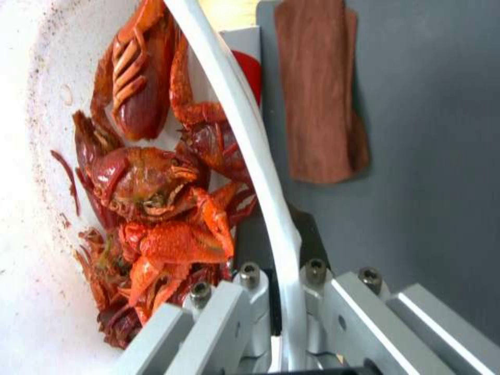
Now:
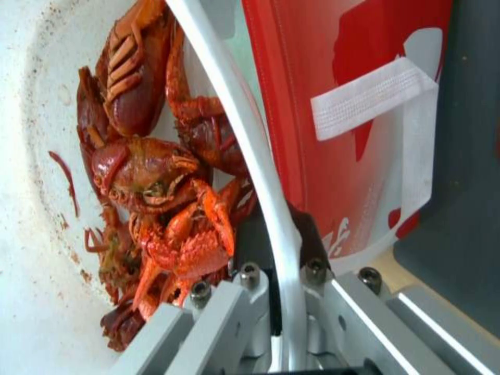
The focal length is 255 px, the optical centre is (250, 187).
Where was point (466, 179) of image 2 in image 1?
[284, 174]
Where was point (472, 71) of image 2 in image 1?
[276, 100]
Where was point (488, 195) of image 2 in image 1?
[294, 184]
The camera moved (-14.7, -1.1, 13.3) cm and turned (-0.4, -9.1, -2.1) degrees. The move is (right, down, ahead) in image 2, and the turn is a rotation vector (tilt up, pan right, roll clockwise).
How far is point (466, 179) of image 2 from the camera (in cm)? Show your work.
Same point in image 1: (284, 174)
Lens distortion: small
Corrected for the turn = (284, 174) rotated by (0.4, 9.1, 2.1) degrees = (327, 174)
Parallax in x = 327 - 466 = -139 px
Pixels from centre = 327 - 250 = 77 px
Depth = (focal length * move right - pixels from centre * move ahead) / parallax = (255 * (-14.7) - 77 * 13.3) / (-139) = (-3748.5 - 1024.1) / (-139) = -4772.6 / (-139) = 34.3 cm
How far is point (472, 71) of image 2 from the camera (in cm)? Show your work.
Same point in image 1: (276, 100)
Lens distortion: small, but non-square pixels can throw off triangulation
Depth by eye ~ 30.7 cm
